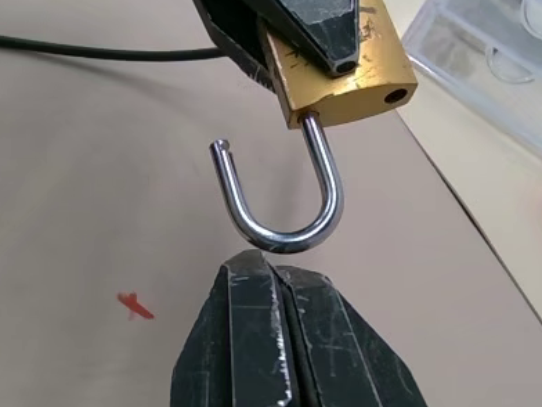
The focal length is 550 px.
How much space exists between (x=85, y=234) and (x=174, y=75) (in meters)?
0.129

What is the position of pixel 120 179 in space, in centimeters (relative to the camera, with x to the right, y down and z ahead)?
(-6.6, -1.1, 23.7)

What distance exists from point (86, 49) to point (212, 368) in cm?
25.6

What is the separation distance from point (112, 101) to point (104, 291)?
113 millimetres

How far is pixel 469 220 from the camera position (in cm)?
32.9

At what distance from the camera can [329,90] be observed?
105mm

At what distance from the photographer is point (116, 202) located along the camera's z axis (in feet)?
0.744

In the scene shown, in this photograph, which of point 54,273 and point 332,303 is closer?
point 332,303

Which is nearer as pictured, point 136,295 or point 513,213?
point 136,295

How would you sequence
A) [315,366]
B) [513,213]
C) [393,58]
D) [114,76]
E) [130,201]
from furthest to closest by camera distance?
[513,213] > [114,76] > [130,201] > [393,58] > [315,366]

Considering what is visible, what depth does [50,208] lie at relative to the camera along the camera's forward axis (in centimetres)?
21.1

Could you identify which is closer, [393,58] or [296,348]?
[296,348]

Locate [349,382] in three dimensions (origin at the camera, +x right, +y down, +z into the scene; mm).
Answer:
(9, 21, 64)

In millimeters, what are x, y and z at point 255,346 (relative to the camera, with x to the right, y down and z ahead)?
(-2, 18, 67)

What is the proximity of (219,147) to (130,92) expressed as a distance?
187 millimetres

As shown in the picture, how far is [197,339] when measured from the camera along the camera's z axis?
7.2 centimetres

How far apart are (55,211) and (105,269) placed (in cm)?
3.3

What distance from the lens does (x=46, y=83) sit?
0.851ft

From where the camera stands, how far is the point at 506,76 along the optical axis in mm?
406

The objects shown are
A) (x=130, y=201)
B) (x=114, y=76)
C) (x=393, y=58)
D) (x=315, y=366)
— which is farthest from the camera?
(x=114, y=76)

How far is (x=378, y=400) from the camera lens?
63 mm

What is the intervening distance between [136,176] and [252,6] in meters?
0.145

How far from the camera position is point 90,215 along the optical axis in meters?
0.217
